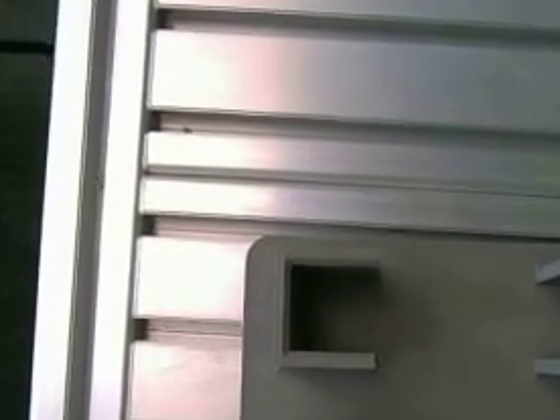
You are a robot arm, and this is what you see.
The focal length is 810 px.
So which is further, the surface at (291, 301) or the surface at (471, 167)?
The surface at (471, 167) is more distant.
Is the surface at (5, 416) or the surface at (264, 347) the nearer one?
Looks like the surface at (264, 347).
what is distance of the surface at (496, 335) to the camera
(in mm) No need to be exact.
I'd say 290 millimetres.
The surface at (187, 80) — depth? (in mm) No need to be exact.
321 millimetres, roughly.
